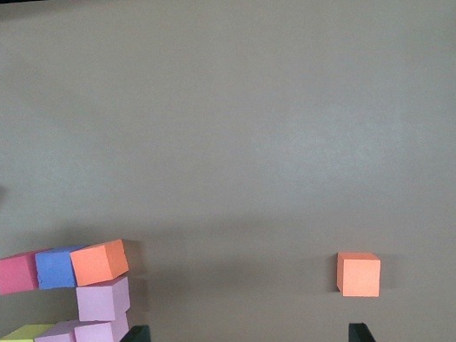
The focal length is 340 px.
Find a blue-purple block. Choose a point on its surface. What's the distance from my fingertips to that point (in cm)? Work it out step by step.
Where the fingertips would meet: at (250, 329), depth ≈ 16.4 cm
Blue-purple block: at (56, 271), depth ≈ 55.7 cm
Ahead = object depth − fingertip depth = 55.7 − 16.4 = 39.3 cm
Right of the fingertips ≈ -35.1 cm
Down from the fingertips ≈ 4.8 cm
Total distance = √(ahead² + right² + down²) = √(39.3² + (-35.1)² + 4.8²) = 52.9 cm
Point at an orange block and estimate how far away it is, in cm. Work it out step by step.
Location: (359, 268)
Edge pixels: (358, 253), (358, 296)
Size in pixels = 296 − 253 = 43 px
True size ≈ 7.1 cm
Distance = focal length × true size / size in pixels = 340 × 7.1 / 43 = 56.1 cm
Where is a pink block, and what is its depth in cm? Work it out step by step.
Location: (103, 301)
Edge pixels: (101, 282), (106, 320)
Size in pixels = √((106 − 101)² + (320 − 282)²) = 38 px
True size ≈ 6.5 cm
Distance = focal length × true size / size in pixels = 340 × 6.5 / 38 = 58.2 cm
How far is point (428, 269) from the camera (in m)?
0.601
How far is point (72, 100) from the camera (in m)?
0.593
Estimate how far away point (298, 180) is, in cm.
59.4
